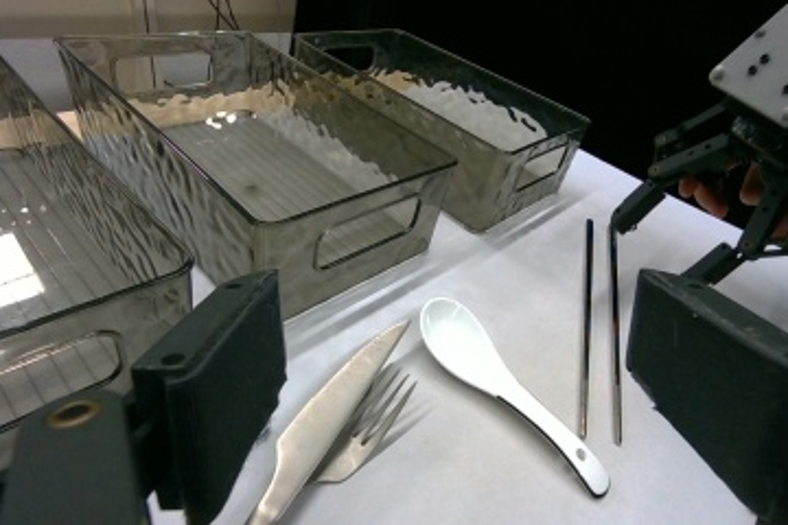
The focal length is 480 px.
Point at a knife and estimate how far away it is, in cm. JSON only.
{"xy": [305, 440], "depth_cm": 20.9}
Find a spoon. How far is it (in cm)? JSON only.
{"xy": [456, 340], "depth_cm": 28.2}
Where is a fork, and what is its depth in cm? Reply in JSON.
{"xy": [373, 418], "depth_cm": 24.3}
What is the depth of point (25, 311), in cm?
24.2
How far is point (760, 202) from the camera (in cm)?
28.0
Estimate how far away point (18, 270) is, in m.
0.261
